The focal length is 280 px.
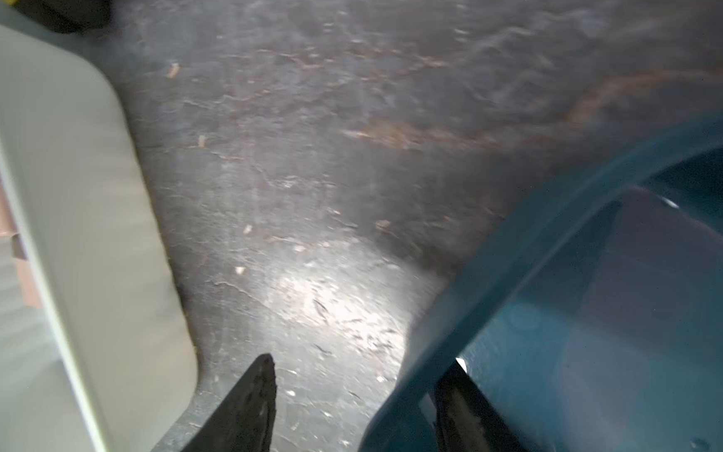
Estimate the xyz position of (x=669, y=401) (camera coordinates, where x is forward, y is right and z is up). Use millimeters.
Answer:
(123, 128, -68)

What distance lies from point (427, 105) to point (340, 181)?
0.171 ft

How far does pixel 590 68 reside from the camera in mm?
110

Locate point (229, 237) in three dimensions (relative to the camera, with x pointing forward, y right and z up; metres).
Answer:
(0.162, -0.078, -0.006)

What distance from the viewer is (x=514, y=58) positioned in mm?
115

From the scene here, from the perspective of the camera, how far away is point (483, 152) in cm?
12.4

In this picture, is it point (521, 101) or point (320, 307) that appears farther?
point (320, 307)

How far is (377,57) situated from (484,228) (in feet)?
0.287

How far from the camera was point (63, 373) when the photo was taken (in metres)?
0.214

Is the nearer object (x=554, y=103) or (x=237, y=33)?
(x=554, y=103)

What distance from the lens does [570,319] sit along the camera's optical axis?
0.126 metres

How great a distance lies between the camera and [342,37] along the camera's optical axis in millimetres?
129

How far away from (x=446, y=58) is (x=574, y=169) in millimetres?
68

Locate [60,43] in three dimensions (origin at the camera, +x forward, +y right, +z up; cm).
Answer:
(16.7, -19.1, 10.8)

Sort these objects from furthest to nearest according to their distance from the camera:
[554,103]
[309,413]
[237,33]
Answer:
[309,413], [237,33], [554,103]

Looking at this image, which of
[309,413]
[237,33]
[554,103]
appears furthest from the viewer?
[309,413]

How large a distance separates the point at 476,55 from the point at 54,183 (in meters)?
0.197

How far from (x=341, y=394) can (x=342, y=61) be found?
16.5 cm

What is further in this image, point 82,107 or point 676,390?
point 82,107

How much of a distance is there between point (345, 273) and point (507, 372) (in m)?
0.088

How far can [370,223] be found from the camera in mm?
141

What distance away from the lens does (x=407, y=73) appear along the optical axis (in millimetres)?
125

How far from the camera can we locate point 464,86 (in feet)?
0.397
